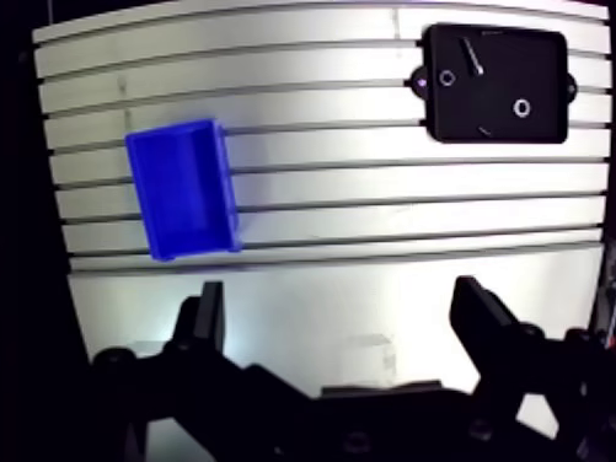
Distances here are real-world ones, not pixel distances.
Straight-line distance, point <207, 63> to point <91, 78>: 0.153 meters.
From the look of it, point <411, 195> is 0.599 meters from the camera.
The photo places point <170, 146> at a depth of 0.564 meters.
